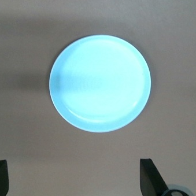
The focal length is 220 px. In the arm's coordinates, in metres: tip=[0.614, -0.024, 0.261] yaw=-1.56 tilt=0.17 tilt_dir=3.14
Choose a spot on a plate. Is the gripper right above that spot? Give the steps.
Plate: pixel (100, 84)
Where the gripper would land: (81, 75)
Gap right in the picture: about 0.036 m
Gap up in the picture: about -0.016 m
Picture right, in the arm's axes = (cos(yaw), sin(yaw)) = (cos(-1.56), sin(-1.56)) = (0.011, -1.000)
Picture up, in the arm's axes = (-sin(yaw), cos(yaw)) = (1.000, 0.011)
Move = gap right * picture right + gap up * picture up = 0.036 * (0.011, -1.000) + (-0.016) * (1.000, 0.011) = (-0.016, -0.036) m
Target = tip + move = (0.614, -0.024) + (-0.016, -0.036) = (0.598, -0.060) m
Length of the move = sqrt((-0.016)^2 + (-0.036)^2) = 0.039 m
Lined up (within 0.02 m)? 0.039 >= 0.02, so no
